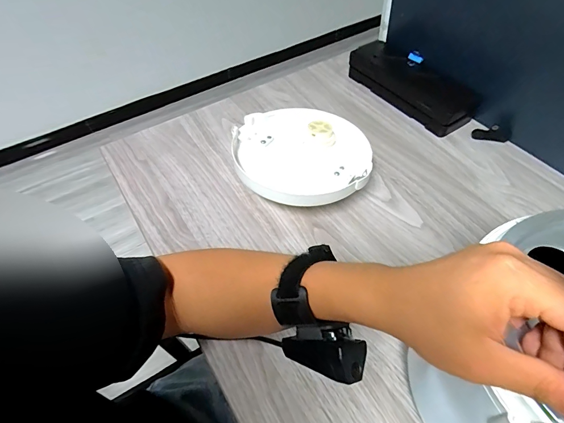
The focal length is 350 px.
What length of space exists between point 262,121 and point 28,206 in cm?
142.8

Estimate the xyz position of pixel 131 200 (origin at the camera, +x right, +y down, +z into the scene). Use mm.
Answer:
(-225, -17, 518)

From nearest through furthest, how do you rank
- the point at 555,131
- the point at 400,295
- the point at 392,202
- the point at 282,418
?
the point at 400,295 < the point at 282,418 < the point at 392,202 < the point at 555,131

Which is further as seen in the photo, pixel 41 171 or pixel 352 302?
pixel 41 171

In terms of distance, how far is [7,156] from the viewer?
5.176 ft

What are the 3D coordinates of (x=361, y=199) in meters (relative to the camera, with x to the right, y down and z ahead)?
(0.118, -0.018, 0.515)

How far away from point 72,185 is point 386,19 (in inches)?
57.82

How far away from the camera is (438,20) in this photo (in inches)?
24.19

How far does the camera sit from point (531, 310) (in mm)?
171

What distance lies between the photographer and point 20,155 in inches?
64.16

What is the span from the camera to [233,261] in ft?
0.99

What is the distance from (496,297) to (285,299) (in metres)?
0.14

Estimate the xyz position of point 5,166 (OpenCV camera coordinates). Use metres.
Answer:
(-1.292, -0.211, 1.614)

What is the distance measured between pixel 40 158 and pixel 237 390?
68.35 inches

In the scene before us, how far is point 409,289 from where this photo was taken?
0.21m

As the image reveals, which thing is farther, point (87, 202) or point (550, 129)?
point (87, 202)

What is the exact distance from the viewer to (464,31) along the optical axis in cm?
61.2

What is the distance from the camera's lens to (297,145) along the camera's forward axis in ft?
1.76

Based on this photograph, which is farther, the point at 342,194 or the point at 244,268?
the point at 342,194

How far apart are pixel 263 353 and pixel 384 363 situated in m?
0.14

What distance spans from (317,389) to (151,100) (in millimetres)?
1784

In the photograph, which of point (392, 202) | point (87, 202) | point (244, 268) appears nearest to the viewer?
point (244, 268)

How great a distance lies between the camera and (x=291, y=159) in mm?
529
